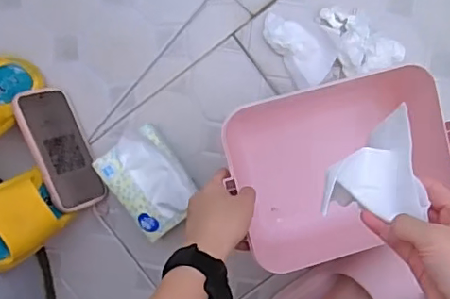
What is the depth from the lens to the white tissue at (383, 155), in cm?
43.6
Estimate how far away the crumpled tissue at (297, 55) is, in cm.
72.1
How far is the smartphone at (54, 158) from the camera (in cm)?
71.7
